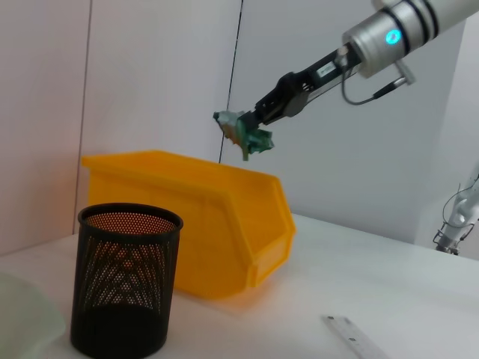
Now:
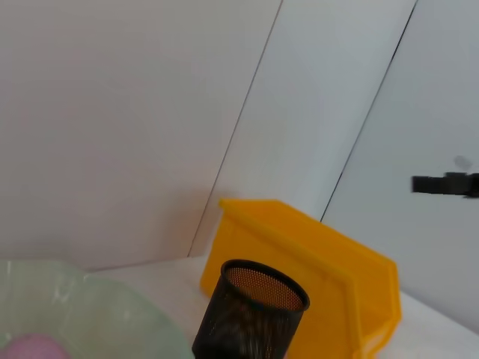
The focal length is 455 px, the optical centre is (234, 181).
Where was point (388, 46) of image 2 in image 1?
out of view
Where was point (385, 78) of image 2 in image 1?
[240, 14]
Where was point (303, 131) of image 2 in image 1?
[167, 79]
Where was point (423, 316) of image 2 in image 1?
[326, 231]
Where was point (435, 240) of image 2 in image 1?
[322, 159]
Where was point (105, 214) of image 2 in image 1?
out of view
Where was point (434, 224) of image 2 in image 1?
[317, 144]
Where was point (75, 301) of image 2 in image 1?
out of view
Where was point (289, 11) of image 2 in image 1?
out of view
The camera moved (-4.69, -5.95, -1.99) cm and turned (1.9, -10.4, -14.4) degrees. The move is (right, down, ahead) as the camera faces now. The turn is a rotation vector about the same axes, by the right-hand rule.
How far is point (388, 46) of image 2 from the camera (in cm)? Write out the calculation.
Match in image 1: out of view, so can't triangulate
Depth: about 85.5 cm
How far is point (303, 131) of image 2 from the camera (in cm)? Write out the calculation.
Match in image 1: (167, 79)
Lens distortion: small
With the camera's turn undone = (167, 79) rotated by (-1.9, 10.4, 14.4) degrees = (275, 92)
Parallax in y = 92 - 131 = -39 px
Pixels from centre = 92 - 181 = -89 px
Depth = (focal length * move down - pixels from centre * move ahead) / parallax = (455 * (-5.95) - (-89) * (-1.99)) / (-39) = (-2707.25 - 177.11) / (-39) = -2884.36 / (-39) = 74.0 cm
